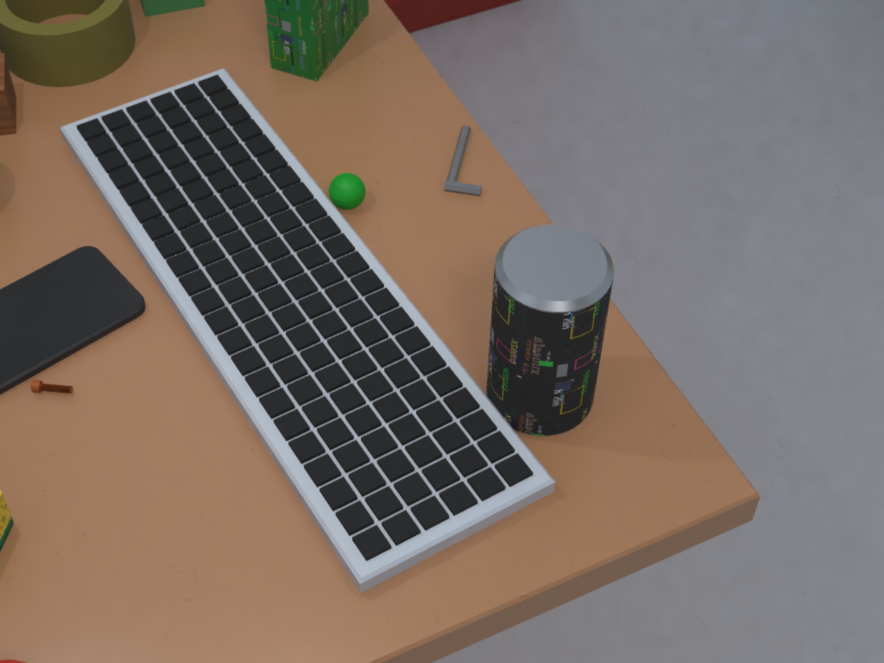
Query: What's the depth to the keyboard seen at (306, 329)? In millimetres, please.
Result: around 880 millimetres
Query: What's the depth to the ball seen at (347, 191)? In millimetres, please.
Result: around 954 millimetres
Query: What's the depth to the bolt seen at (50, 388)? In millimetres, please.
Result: around 861 millimetres
